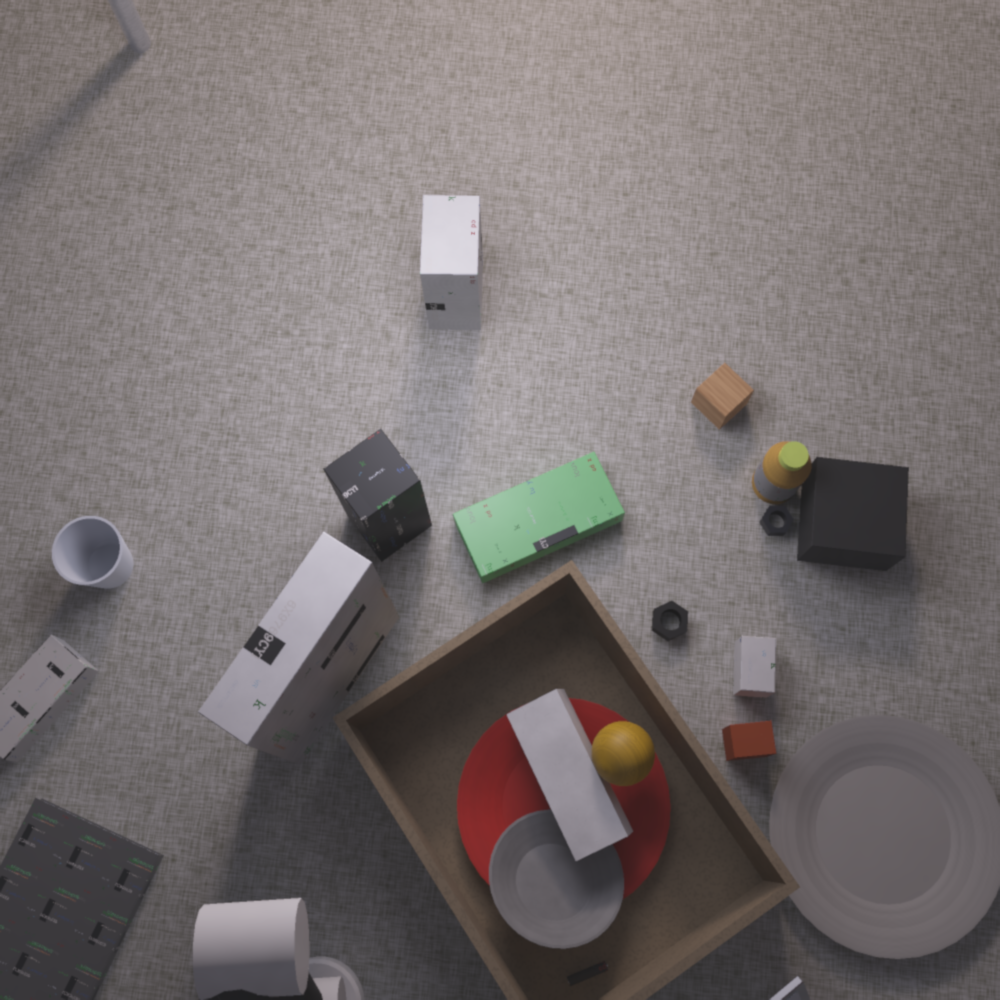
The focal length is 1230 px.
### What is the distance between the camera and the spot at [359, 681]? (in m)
1.40m.

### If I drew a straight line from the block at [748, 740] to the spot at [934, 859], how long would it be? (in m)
0.24m.

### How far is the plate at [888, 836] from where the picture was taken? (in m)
1.35m.

